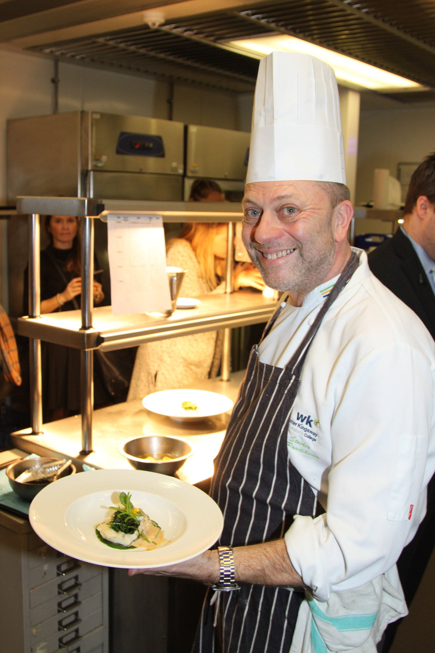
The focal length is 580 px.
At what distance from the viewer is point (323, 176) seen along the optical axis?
1.11 meters

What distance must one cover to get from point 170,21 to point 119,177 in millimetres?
847

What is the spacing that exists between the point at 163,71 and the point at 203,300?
2148 millimetres

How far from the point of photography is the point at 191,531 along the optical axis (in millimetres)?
1032

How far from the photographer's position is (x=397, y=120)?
15.0ft

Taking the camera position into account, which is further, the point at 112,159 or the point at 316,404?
the point at 112,159

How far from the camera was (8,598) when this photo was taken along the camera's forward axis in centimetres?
142

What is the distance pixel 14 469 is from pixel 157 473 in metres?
0.42

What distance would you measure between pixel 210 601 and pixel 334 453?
54 centimetres

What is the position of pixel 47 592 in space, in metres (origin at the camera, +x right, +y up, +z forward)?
(-0.41, -0.65, 1.43)

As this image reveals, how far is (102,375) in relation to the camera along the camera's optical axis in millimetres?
3221

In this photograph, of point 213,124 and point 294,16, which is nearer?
point 294,16

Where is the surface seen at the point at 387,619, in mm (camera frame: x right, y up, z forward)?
(358, -620, 1234)

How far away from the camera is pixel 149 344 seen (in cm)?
246

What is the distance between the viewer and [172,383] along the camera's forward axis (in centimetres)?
241

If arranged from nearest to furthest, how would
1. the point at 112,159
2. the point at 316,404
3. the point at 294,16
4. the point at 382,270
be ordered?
the point at 316,404
the point at 382,270
the point at 294,16
the point at 112,159

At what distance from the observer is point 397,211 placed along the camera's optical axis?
2.79 m

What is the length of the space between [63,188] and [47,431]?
4.93ft

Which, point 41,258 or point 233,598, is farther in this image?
point 41,258

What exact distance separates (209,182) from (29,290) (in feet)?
5.53

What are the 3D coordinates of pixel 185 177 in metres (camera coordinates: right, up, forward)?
(-0.18, 0.85, 3.35)

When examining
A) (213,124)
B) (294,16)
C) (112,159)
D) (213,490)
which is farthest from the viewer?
(213,124)

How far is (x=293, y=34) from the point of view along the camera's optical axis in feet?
7.58
